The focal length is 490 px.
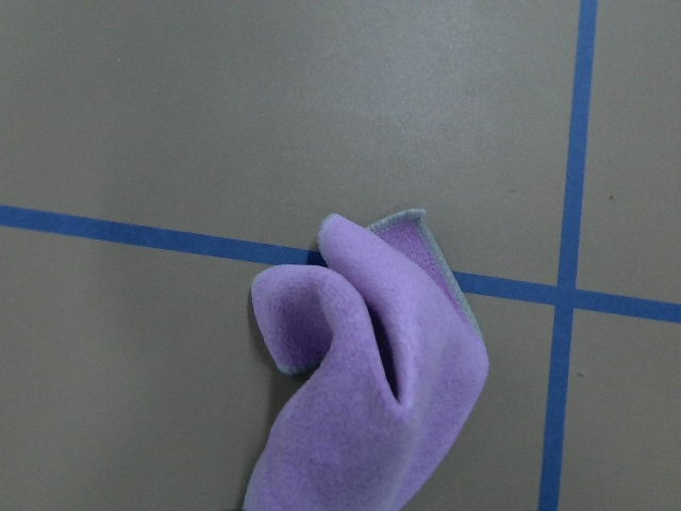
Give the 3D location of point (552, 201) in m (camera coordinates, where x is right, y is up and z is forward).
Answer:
(0.111, 0.028, 0.260)

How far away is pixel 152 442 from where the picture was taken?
23.0 centimetres

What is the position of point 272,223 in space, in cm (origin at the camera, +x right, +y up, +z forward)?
(-3.5, 1.6, 24.7)

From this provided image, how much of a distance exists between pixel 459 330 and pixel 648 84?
18.0 cm

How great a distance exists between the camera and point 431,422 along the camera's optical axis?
0.213 meters

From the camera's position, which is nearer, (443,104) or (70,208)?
(70,208)

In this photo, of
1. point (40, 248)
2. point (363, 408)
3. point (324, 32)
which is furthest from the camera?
point (324, 32)

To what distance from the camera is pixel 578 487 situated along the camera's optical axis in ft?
0.796

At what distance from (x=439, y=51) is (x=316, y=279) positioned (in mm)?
148

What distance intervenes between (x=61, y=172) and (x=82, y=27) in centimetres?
7.7

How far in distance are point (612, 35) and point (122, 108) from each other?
268mm

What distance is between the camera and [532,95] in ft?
0.874

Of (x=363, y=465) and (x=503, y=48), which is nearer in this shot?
(x=363, y=465)

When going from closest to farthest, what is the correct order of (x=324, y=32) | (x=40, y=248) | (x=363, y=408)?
1. (x=363, y=408)
2. (x=40, y=248)
3. (x=324, y=32)

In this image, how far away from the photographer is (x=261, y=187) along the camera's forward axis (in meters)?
0.249

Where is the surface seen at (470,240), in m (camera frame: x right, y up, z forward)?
(0.067, 0.007, 0.254)

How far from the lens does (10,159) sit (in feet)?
0.790

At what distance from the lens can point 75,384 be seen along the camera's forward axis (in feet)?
0.756

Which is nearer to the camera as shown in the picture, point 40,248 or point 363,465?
point 363,465

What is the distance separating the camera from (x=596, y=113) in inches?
10.56

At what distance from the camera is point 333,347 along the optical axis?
0.654 feet

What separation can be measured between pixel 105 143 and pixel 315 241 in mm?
115

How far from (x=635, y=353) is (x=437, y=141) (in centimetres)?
15.0
